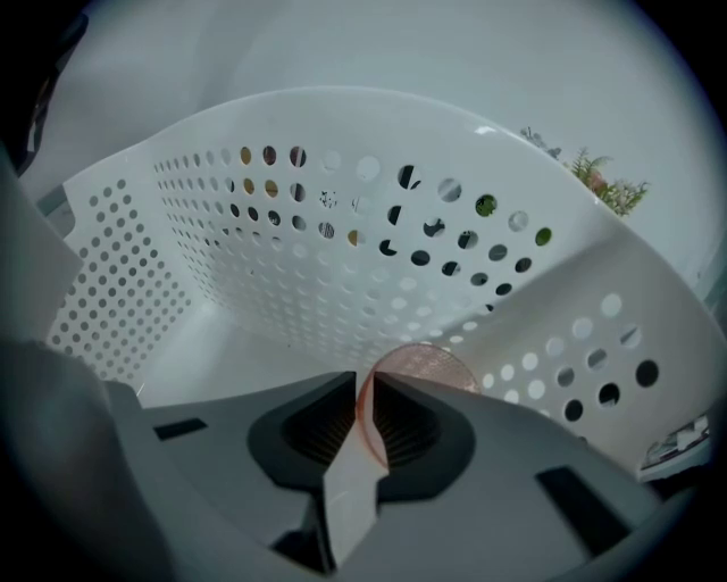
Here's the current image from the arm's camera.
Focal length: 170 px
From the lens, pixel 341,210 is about 7 centimetres away.
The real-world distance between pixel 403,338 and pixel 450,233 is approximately 9 centimetres.
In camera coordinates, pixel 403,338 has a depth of 13 centimetres.
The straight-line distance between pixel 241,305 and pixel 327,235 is 13 centimetres.
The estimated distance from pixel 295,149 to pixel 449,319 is 12 centimetres.
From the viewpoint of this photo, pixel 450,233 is 7 centimetres away.
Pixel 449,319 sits 10 centimetres from the camera.
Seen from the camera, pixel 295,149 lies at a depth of 6 centimetres.
